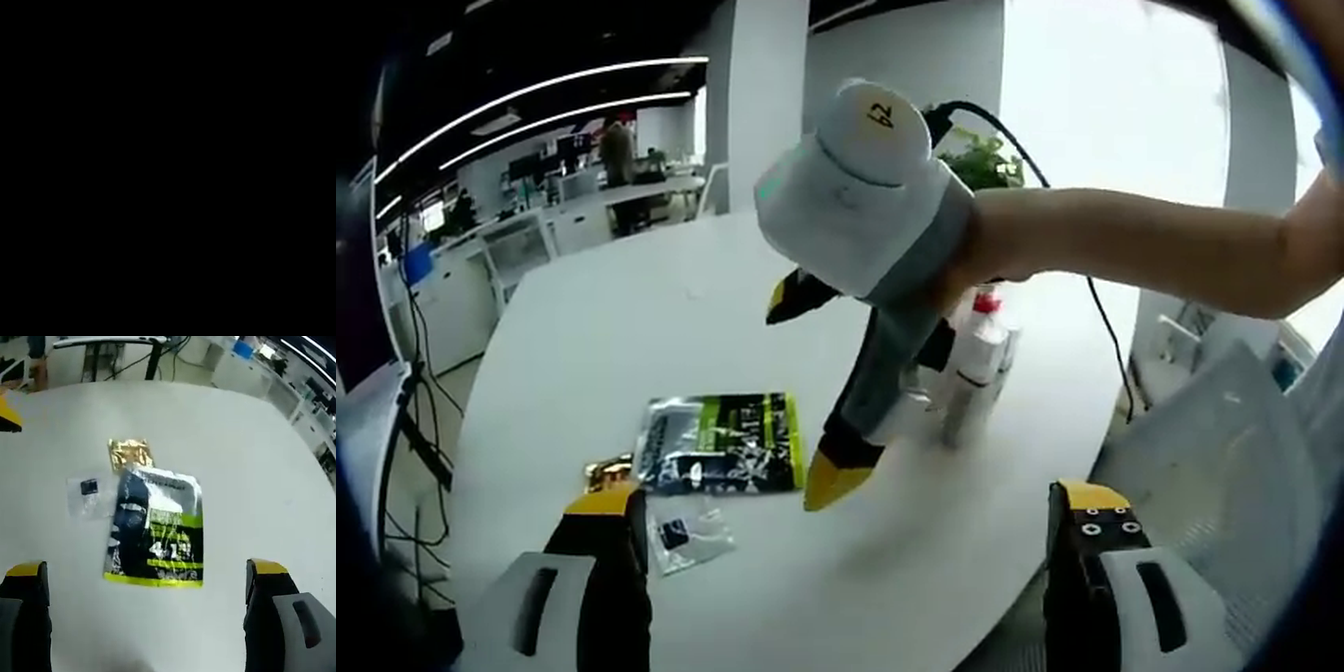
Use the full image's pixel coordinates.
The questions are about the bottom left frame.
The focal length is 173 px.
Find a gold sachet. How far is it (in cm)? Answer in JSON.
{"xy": [130, 453], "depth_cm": 26.2}
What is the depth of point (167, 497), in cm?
23.5
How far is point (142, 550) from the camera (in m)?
0.192
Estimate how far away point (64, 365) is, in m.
1.234
